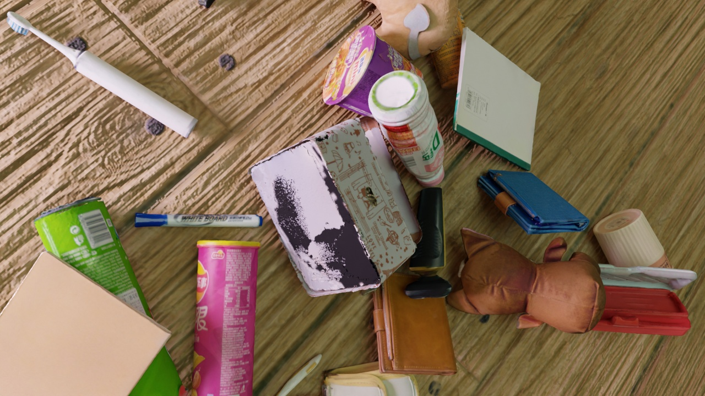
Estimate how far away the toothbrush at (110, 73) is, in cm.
57.1
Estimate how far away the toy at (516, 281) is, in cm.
69.7
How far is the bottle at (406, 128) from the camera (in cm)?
63.9
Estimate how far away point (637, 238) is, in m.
0.79
